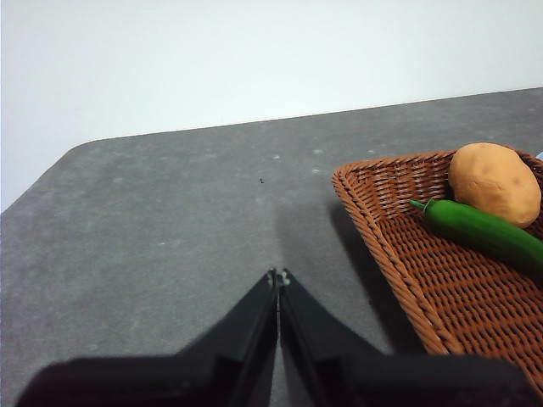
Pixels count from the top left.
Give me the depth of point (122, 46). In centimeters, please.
68.4
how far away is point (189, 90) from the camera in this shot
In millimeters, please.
733
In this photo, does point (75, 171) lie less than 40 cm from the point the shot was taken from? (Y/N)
N.
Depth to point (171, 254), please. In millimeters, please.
391
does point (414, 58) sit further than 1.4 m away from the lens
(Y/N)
N.
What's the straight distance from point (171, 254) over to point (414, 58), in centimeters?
62.8
